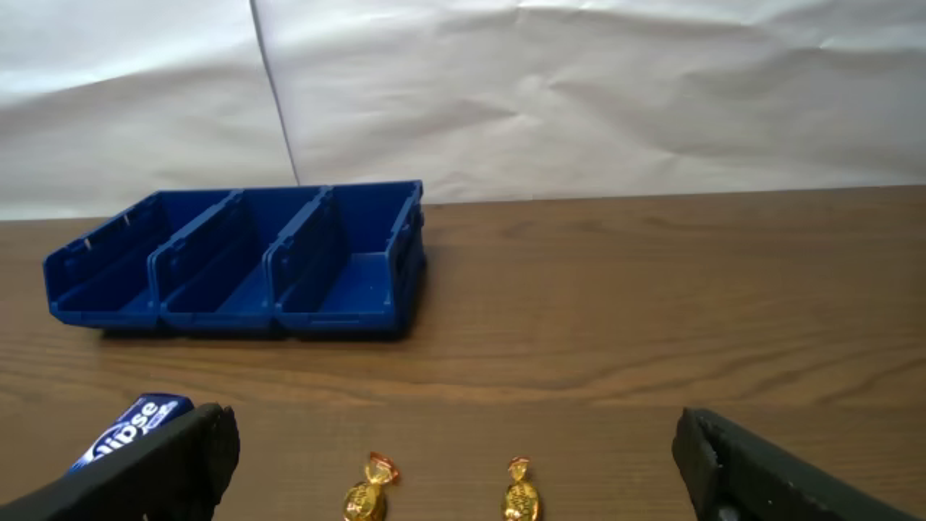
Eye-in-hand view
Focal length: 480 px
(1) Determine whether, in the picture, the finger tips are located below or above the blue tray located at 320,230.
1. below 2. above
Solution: 1
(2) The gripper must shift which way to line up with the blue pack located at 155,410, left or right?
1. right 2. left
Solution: 2
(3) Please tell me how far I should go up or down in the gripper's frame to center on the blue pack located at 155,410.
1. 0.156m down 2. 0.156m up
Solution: 1
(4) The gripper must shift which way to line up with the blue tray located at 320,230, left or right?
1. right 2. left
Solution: 2
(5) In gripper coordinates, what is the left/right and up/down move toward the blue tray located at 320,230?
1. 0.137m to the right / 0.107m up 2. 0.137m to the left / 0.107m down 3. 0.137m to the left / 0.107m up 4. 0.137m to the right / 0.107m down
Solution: 2
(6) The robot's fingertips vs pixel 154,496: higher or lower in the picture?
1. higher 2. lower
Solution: 1
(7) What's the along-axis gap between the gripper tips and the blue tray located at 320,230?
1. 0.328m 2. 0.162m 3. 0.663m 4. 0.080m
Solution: 1
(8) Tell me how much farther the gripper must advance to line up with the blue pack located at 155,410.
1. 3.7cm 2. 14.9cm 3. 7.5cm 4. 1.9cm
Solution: 2
